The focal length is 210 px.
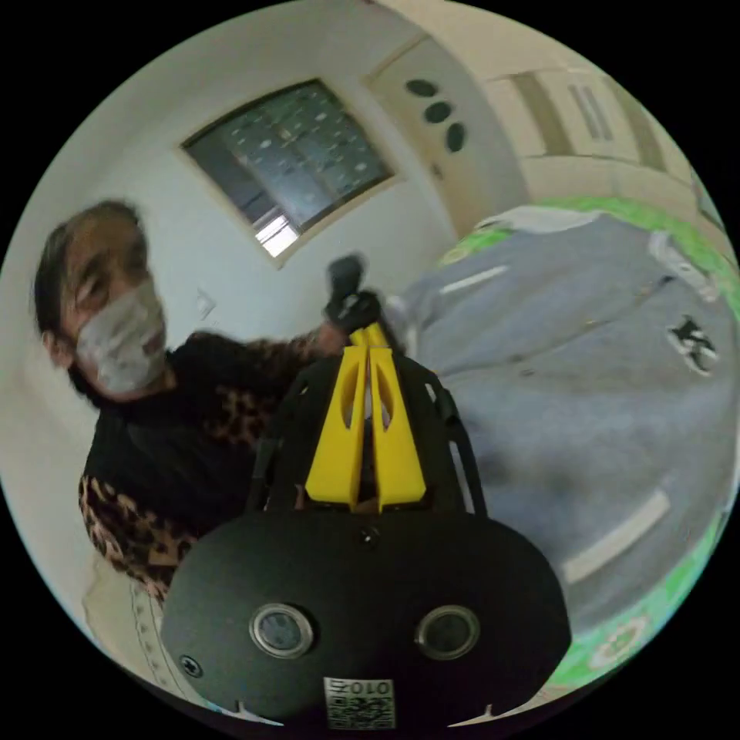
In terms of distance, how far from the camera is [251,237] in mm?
1274

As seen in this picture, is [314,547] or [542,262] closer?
[314,547]

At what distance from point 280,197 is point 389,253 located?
1.09 metres

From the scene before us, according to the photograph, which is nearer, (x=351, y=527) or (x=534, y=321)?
(x=351, y=527)

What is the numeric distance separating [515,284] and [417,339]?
25.7cm

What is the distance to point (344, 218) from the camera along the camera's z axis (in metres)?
1.53

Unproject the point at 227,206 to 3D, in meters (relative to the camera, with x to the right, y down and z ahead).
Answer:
(-1.052, -1.254, 1.073)

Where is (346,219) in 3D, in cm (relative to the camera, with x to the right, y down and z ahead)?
(-20.5, -133.7, 154.2)

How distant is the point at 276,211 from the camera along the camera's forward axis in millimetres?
1314

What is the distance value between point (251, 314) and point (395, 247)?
4.678ft

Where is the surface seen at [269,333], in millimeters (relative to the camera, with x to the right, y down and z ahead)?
(-838, -360, 1649)

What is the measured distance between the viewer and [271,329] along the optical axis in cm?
165.1

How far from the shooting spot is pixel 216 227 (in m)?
1.11

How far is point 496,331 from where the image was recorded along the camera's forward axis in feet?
1.12

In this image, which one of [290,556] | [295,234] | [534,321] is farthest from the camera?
[295,234]

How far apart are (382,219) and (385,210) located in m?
0.09

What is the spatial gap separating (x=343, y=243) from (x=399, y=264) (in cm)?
59.3

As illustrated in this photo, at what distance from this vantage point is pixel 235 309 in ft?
4.75

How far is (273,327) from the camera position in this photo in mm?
1649

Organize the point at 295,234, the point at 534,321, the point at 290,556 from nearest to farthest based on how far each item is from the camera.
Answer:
the point at 290,556 < the point at 534,321 < the point at 295,234

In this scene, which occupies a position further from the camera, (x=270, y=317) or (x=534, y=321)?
(x=270, y=317)

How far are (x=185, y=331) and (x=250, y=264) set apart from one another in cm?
73.6

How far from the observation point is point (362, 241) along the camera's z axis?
168.8 centimetres
